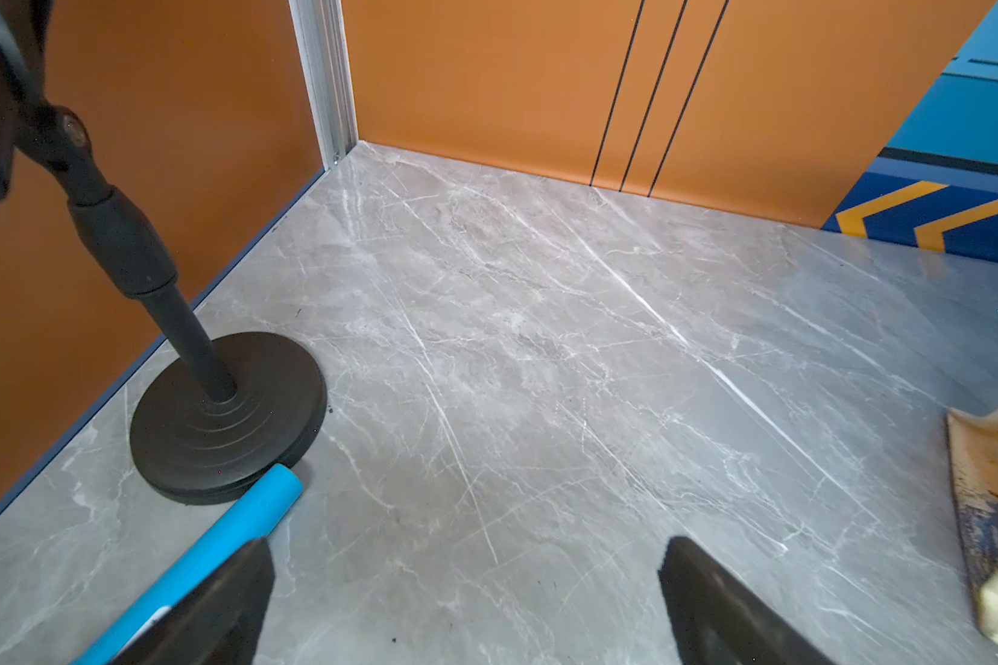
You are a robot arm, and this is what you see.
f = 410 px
The Euclidean distance from the gripper fingertips to the round stand at (230, 419) is 20.6 cm.
